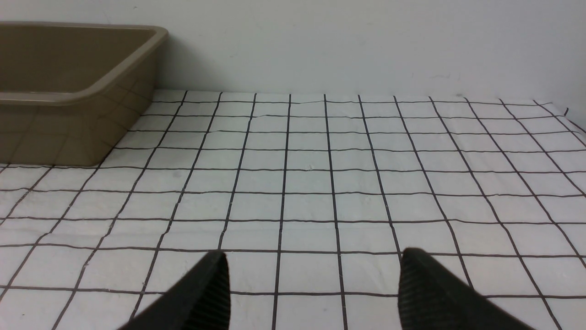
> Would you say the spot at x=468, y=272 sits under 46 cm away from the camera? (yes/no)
yes
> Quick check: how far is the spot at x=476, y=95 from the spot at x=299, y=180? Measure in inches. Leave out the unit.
12.4
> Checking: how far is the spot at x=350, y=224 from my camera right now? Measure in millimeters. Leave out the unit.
366
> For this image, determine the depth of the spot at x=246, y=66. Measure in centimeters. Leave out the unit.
57.2
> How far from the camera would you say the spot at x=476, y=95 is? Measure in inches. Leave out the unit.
22.8
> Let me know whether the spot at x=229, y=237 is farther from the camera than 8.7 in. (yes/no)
yes
